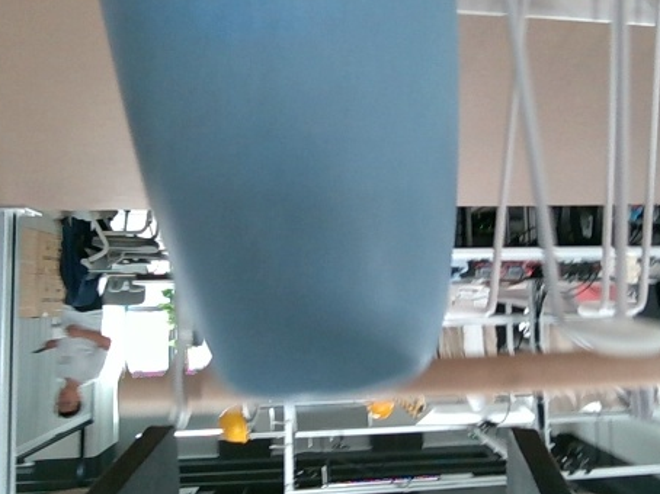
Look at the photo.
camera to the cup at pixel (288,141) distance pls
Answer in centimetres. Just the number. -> 11.6
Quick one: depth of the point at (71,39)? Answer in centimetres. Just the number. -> 32.4
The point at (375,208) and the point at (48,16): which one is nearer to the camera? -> point at (375,208)
